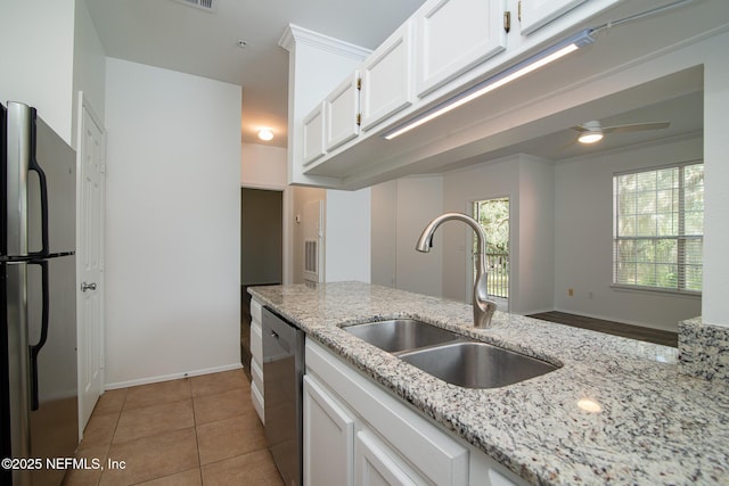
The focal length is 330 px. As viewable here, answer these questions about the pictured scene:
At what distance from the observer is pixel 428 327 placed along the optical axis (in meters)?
1.49

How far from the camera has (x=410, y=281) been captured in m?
6.50

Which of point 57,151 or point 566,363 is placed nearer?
point 566,363

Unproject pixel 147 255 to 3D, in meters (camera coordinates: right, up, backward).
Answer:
(-1.93, -0.11, -2.94)

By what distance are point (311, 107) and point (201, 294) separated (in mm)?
2012

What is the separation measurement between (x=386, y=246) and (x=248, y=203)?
4.28 m

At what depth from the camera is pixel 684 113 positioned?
3627 mm

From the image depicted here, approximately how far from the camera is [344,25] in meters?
2.41

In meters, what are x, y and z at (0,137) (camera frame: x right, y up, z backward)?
(-1.33, 0.39, -1.21)

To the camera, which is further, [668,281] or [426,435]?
[668,281]

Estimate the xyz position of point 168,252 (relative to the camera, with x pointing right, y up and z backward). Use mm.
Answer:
(-1794, -83, -3021)

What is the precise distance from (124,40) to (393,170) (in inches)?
95.2

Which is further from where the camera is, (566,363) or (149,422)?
(149,422)

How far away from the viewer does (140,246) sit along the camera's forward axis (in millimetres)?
2914

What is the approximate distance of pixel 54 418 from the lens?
4.75 feet

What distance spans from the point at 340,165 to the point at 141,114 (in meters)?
2.01

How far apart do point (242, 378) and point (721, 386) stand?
124 inches

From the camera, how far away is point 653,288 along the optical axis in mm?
4672

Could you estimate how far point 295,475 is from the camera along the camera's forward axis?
56.0 inches

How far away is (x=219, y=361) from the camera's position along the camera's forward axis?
3.22 meters

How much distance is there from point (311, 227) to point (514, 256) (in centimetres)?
371

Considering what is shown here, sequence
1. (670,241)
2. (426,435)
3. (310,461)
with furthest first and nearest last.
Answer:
(670,241)
(310,461)
(426,435)

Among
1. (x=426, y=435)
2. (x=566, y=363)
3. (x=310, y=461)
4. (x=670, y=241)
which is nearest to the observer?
(x=426, y=435)
